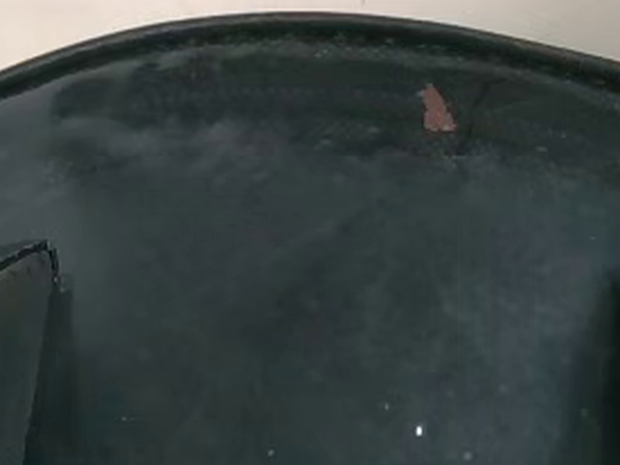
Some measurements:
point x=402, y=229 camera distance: 11.4 centimeters.
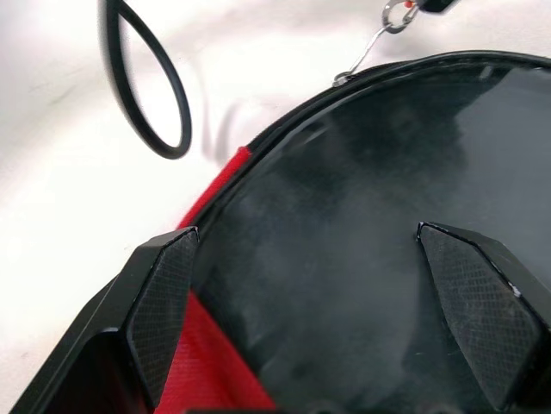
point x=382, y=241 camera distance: 11.0 centimeters.
